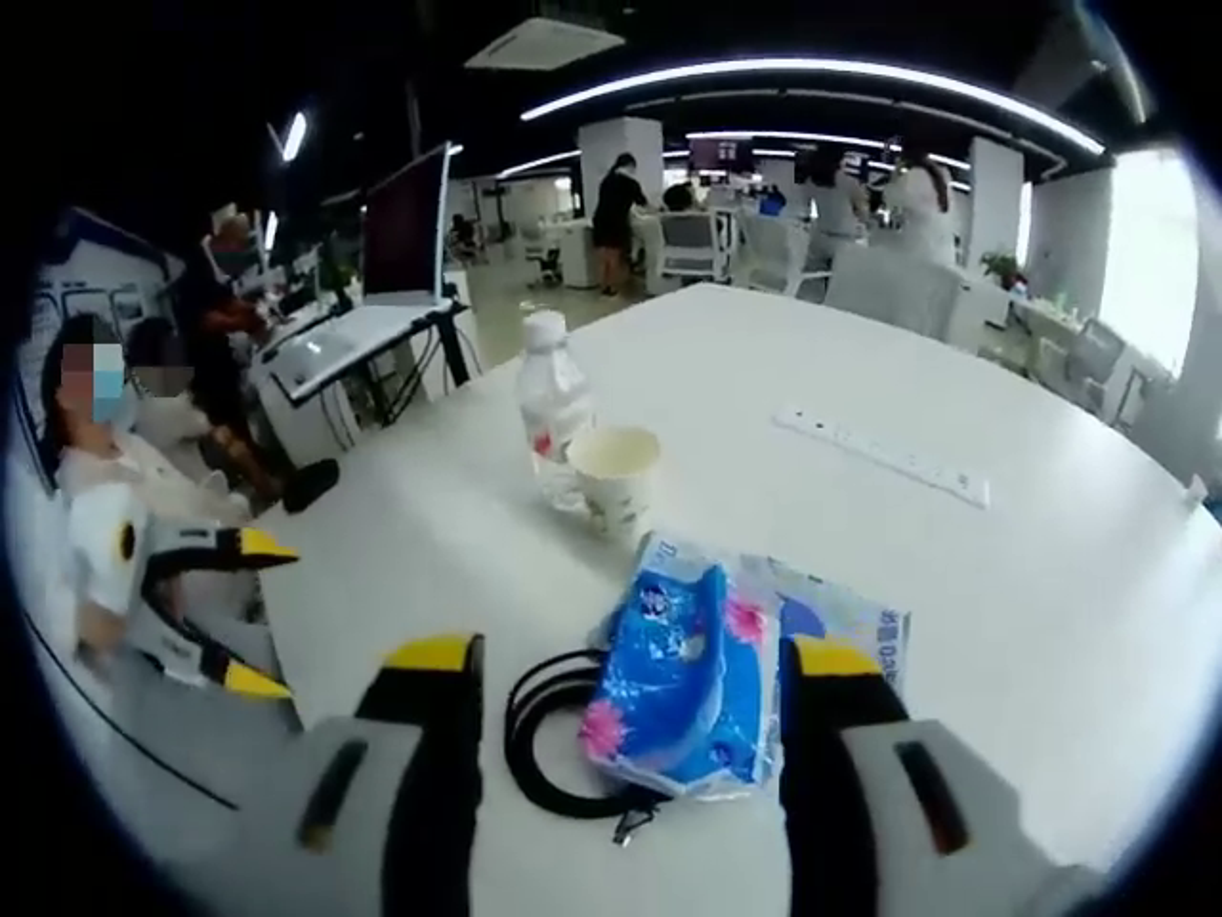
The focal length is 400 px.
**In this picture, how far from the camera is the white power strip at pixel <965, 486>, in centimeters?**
roughly 34.6 cm

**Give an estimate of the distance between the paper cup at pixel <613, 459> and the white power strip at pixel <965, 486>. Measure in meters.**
roughly 0.408 m

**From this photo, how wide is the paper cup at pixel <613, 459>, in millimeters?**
roughly 54 mm

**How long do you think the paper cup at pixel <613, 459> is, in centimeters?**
roughly 8.8 cm

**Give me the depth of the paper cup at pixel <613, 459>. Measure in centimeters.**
roughly 30.3 cm

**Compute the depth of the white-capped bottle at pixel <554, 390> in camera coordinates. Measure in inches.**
roughly 11.7 in

